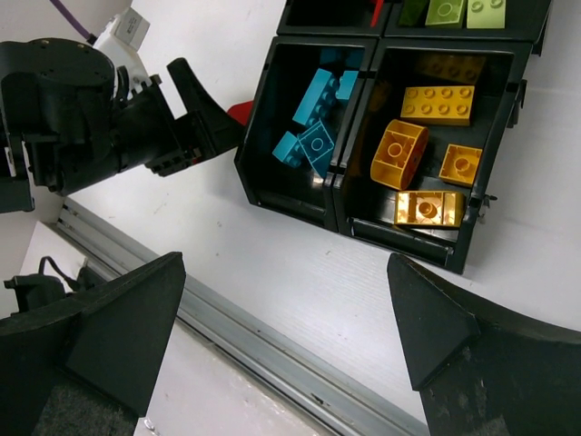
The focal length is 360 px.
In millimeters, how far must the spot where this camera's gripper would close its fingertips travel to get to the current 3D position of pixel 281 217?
284

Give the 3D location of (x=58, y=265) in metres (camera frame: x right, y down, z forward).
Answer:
(-0.447, 0.094, 0.656)

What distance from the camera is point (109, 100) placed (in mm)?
269

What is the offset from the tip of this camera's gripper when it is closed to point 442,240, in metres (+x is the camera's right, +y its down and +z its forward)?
(0.132, 0.003, 0.161)

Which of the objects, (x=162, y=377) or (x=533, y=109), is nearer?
(x=533, y=109)

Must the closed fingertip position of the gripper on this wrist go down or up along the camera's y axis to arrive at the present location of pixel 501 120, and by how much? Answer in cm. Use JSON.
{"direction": "up", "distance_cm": 8.9}

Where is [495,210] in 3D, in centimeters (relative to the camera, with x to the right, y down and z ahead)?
(17.8, -0.5, 32.0)

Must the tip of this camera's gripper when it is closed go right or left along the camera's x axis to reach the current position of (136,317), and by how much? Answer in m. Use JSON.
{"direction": "left", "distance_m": 0.043}

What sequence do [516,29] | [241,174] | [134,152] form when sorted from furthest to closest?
[241,174] → [134,152] → [516,29]

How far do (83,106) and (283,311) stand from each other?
28.4 centimetres

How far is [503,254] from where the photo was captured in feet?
1.025

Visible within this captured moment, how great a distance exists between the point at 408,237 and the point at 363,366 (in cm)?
14.5

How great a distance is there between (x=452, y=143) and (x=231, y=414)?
0.396 metres

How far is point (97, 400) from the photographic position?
0.087 m

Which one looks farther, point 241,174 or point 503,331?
point 241,174

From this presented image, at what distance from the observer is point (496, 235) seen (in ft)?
1.041

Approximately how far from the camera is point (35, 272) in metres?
0.691

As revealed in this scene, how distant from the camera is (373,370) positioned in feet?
1.164

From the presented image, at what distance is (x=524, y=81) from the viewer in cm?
25.8

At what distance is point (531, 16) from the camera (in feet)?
0.850

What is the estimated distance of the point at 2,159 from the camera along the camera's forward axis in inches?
10.22

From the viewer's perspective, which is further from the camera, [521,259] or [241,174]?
[241,174]

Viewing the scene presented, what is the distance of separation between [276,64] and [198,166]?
0.205 meters

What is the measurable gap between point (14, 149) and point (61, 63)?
0.227 ft

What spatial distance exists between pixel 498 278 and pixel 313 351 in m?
0.201

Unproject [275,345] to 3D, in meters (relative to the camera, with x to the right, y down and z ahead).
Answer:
(-0.027, 0.154, 0.421)

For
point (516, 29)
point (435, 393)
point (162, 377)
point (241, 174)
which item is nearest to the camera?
point (435, 393)
